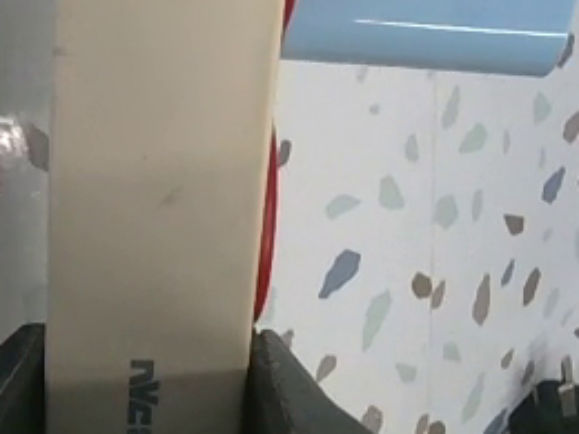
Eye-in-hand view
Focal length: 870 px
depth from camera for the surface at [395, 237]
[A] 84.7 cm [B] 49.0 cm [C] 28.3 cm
C
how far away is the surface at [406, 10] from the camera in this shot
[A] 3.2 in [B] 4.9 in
B
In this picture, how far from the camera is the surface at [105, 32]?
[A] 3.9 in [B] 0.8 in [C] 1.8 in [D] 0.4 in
A
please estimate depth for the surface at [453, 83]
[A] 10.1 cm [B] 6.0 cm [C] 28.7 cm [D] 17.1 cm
C
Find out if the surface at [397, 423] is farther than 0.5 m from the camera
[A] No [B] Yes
A
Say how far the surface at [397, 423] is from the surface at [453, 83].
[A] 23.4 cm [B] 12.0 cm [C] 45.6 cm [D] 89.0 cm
B
